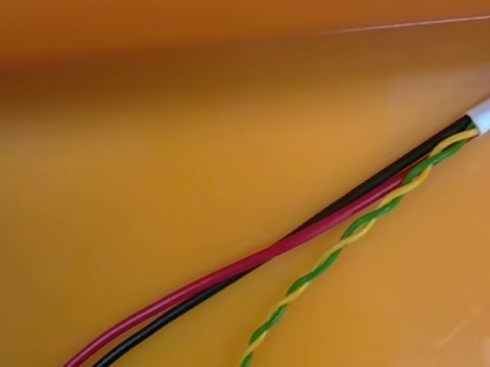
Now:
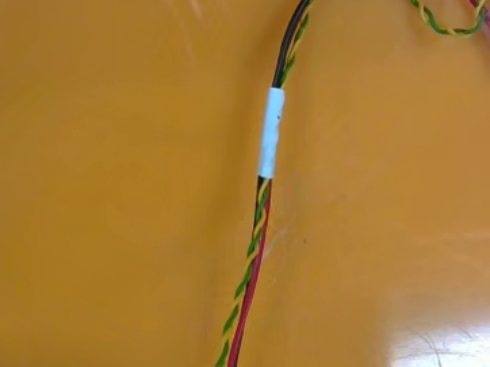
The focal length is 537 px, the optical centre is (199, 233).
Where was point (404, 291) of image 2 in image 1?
out of view
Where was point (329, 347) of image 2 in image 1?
out of view
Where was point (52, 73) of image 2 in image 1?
out of view
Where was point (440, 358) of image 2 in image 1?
out of view
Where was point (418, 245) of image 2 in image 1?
out of view
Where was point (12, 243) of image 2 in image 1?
out of view
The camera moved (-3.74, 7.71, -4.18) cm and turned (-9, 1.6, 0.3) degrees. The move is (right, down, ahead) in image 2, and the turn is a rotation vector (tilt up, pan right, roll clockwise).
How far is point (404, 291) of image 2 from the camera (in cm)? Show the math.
Match in image 1: out of view, so can't triangulate
Depth ≈ 17.7 cm
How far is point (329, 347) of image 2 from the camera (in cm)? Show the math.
Match in image 1: out of view, so can't triangulate
Depth ≈ 18.4 cm
